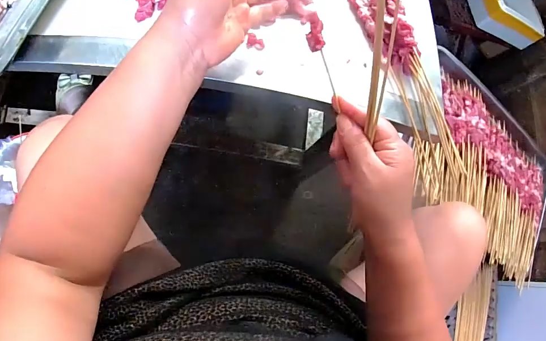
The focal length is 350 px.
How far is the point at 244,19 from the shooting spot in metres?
0.29

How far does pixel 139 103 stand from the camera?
233 mm

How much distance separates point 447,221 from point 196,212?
633 millimetres

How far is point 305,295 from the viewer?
39.9 centimetres

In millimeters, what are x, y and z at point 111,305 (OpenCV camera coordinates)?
(-155, 129, 292)

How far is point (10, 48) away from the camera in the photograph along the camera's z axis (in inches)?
10.54

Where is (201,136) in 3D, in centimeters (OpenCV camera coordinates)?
(-17.8, -8.6, 85.6)

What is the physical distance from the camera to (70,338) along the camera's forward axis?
0.18 meters

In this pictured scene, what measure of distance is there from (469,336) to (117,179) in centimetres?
81.3

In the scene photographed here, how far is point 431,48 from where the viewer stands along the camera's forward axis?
1.436ft

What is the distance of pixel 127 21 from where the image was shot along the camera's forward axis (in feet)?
1.11

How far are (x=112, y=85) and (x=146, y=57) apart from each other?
1.28 inches

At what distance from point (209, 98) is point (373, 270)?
68.3cm

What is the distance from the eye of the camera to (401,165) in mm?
295

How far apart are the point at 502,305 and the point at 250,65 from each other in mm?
803

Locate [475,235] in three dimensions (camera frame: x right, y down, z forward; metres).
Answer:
(0.274, 0.077, 0.405)

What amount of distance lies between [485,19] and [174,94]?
91.0 centimetres

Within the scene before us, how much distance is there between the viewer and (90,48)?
0.33m
